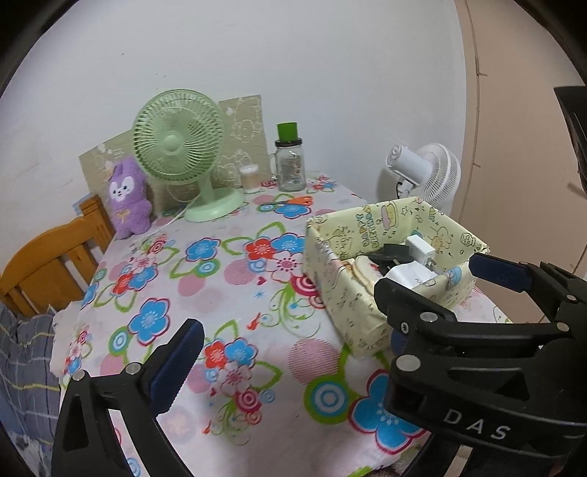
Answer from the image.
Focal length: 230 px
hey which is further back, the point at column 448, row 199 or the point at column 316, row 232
The point at column 448, row 199 lies farther out.
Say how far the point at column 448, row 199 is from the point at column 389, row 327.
roughly 26.1 inches
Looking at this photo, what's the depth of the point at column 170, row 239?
It's roughly 18.6 inches from the lens.
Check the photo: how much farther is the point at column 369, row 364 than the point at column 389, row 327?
The point at column 369, row 364 sits 1.4 inches further back.
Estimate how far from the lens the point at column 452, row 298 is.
The camera is 8.2 inches from the point at column 452, row 298.
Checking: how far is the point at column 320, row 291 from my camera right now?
Around 11.1 inches.
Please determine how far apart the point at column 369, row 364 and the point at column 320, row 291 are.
They're about 4.3 inches apart.
